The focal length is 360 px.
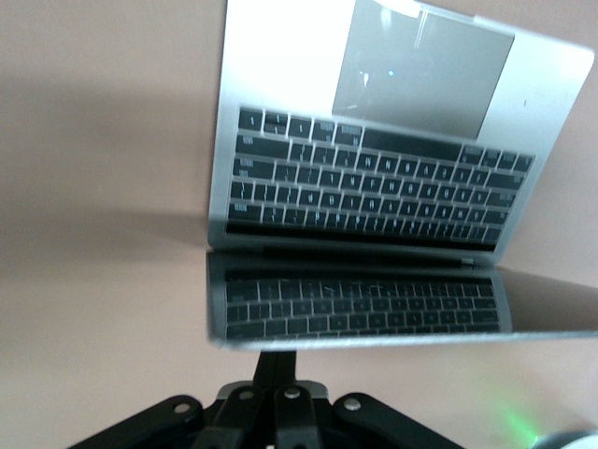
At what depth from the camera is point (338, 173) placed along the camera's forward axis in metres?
0.304

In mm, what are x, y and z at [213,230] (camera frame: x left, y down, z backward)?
(74, 2, -303)

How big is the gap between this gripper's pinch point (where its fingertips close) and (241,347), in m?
0.040

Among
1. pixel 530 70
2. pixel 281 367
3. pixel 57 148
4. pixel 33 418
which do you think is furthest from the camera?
pixel 33 418

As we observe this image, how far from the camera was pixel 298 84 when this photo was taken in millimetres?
266

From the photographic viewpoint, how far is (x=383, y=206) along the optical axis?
0.328 metres

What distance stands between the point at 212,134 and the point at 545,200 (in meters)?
0.332

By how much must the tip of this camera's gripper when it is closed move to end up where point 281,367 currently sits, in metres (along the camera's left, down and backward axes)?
(-0.003, -0.009, 0.026)

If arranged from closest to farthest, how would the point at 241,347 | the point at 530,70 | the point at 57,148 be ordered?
the point at 241,347 < the point at 57,148 < the point at 530,70

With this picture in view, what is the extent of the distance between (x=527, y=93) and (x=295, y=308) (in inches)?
10.57

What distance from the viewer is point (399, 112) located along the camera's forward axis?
292mm

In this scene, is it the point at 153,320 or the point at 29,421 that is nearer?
the point at 153,320

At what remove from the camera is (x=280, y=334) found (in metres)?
0.211

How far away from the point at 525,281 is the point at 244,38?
0.356m

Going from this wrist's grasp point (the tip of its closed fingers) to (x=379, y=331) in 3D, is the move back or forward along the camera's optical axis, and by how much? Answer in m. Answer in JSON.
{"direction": "forward", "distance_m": 0.071}

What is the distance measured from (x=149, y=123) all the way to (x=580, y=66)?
1.174 feet

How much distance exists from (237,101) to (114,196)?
0.394ft

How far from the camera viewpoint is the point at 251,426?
10.1 cm

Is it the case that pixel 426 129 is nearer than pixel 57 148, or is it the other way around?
pixel 57 148

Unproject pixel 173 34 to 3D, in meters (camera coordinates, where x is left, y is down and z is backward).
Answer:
(0.085, -0.129, -0.239)

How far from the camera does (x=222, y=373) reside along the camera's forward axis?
1.251 feet

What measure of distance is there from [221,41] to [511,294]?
32.2 centimetres

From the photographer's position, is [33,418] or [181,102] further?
[33,418]

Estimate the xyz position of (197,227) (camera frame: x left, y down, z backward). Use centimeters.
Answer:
(8.7, -0.1, -30.3)

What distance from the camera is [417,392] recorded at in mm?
466

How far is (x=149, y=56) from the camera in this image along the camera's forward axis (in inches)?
9.51

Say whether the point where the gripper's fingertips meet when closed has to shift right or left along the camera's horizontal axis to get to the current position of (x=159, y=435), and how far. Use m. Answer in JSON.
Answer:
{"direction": "left", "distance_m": 0.029}
